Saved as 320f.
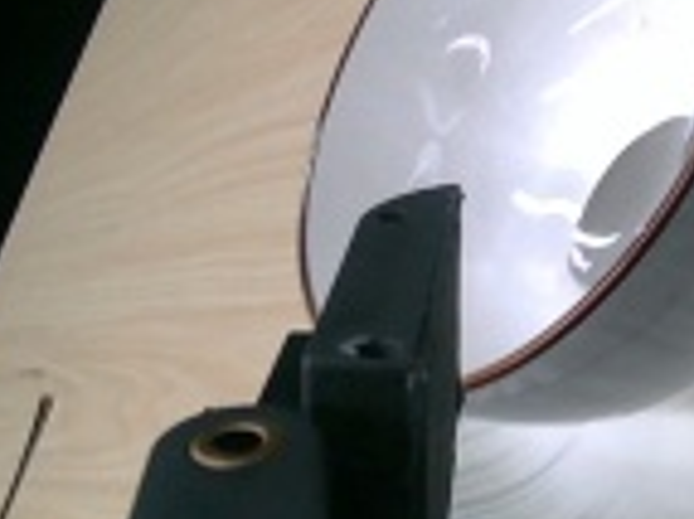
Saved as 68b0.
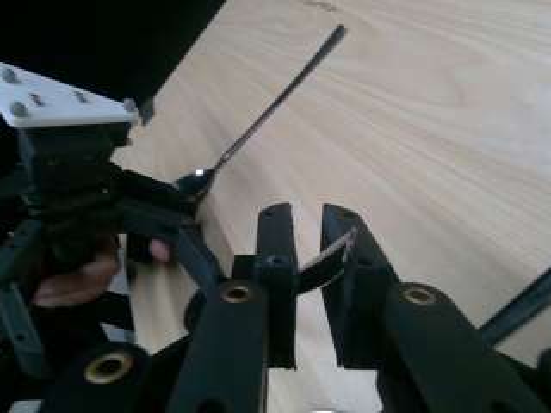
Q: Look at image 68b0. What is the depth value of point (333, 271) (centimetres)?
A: 8.4
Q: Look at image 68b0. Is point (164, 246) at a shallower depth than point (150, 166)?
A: yes
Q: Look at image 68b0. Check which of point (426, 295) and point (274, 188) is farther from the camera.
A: point (274, 188)
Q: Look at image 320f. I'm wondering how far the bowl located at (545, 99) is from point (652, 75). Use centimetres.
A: 2.4
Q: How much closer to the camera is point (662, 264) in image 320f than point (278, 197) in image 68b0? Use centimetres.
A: 9.2
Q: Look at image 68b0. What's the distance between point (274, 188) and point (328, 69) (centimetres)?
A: 8.7
